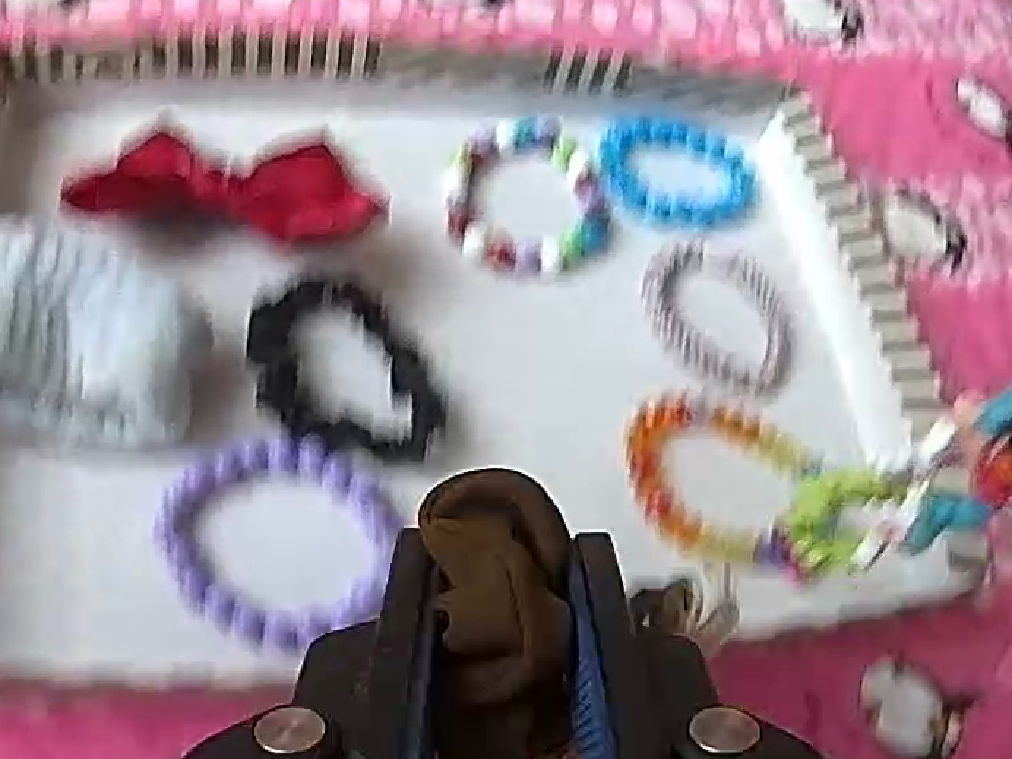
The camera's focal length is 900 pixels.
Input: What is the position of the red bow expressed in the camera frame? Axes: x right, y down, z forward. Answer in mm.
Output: [-63, -51, 287]
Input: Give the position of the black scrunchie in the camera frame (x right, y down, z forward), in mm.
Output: [-69, -10, 278]
